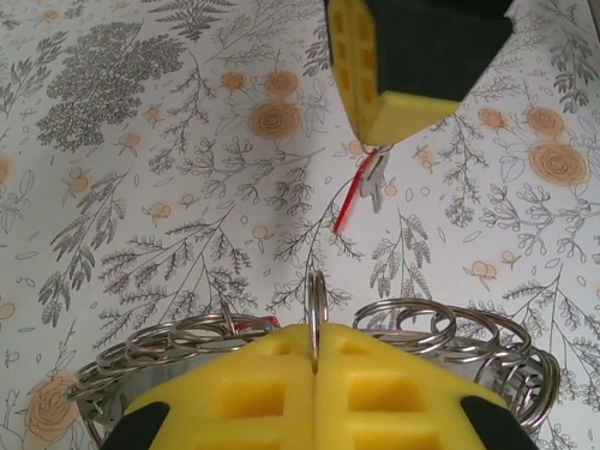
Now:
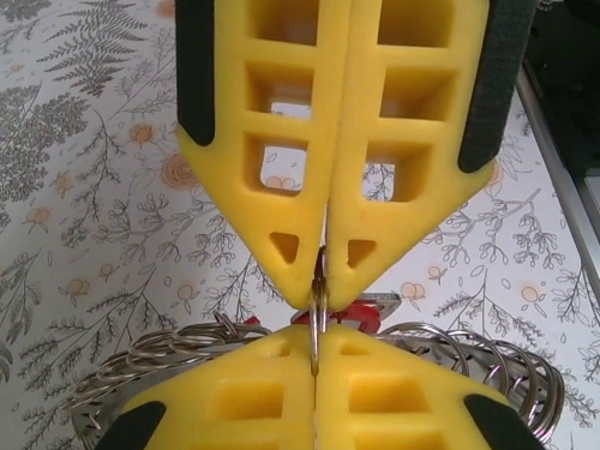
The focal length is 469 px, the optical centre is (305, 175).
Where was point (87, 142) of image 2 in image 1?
[180, 81]
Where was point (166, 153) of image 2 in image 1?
[254, 102]
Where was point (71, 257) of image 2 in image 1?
[156, 182]
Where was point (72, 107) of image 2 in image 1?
[170, 47]
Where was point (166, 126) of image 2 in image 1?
[257, 78]
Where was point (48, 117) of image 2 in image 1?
[147, 53]
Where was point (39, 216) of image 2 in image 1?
[130, 141]
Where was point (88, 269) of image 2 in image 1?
[170, 195]
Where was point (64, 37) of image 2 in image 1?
out of view
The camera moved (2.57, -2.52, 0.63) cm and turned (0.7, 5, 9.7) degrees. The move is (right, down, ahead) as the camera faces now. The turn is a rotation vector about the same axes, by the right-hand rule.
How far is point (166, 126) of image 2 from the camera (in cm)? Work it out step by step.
Same point in image 1: (257, 78)
Lens distortion: small
Corrected for the turn = (257, 78) rotated by (-0.7, -5, -9.7) degrees = (200, 96)
Shift in x = 200 − 166 = 34 px
Pixels from centre = 200 − 305 = -105 px
Depth = (focal length × move right − pixels from centre × move ahead) / shift = (469 × 2.57 − (-105) × 0.63) / 34 = (1205.33 − (-66.15)) / 34 = 1271.48 / 34 = 37.4 cm
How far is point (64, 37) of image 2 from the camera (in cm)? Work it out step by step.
Same point in image 1: out of view, so can't triangulate
Estimated depth ≈ 45.0 cm
